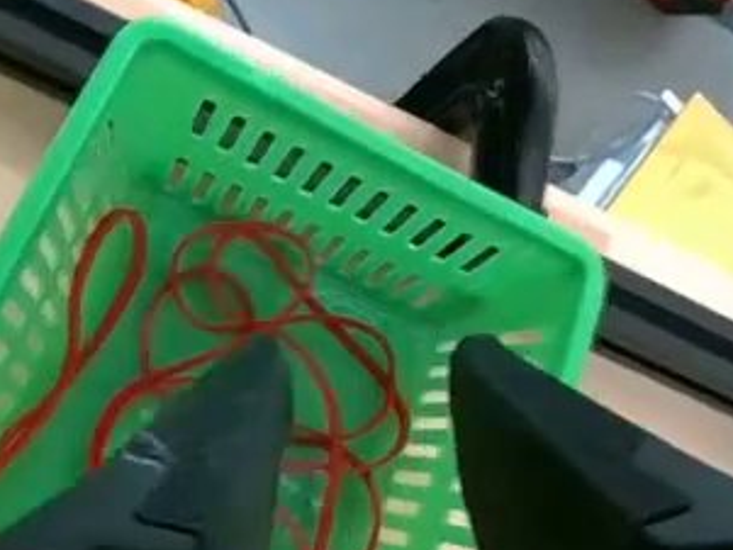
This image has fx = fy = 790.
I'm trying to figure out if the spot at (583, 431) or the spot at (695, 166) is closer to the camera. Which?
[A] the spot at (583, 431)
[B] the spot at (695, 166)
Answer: A
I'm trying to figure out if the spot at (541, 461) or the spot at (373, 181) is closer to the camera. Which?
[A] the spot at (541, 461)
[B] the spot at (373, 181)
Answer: A
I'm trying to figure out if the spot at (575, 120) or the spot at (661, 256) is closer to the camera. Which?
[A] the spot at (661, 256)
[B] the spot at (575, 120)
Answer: A
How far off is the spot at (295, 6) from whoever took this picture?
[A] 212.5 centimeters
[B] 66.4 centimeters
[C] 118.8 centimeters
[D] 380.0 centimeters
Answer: C
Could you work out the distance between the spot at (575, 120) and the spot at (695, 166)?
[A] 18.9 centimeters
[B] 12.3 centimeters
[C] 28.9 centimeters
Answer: C
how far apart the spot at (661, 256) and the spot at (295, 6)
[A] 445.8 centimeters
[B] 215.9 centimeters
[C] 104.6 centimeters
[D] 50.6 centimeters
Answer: C
